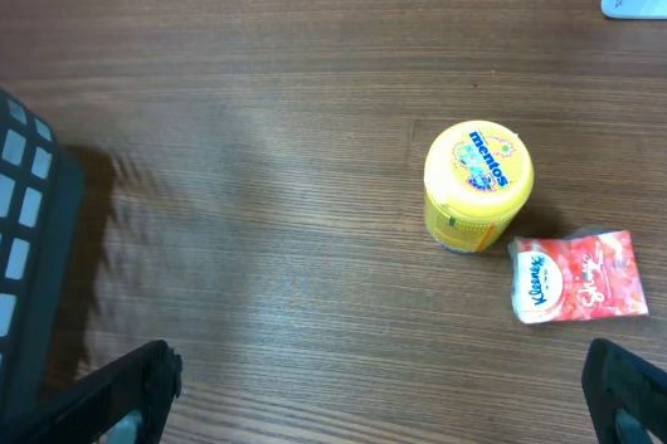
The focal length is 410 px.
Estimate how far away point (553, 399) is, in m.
0.256
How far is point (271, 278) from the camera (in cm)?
29.9
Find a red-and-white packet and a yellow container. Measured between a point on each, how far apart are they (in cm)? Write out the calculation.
Red-and-white packet: pixel (577, 278), depth ≈ 24.5 cm
Yellow container: pixel (478, 169), depth ≈ 20.6 cm
Offset across the image ≈ 9.2 cm
Depth offset = 24.5 - 20.6 = 3.9 cm
Distance = sqrt(offset across the image^2 + depth offset^2) = sqrt(9.2^2 + 3.9^2) = 10.0 cm
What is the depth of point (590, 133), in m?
0.308
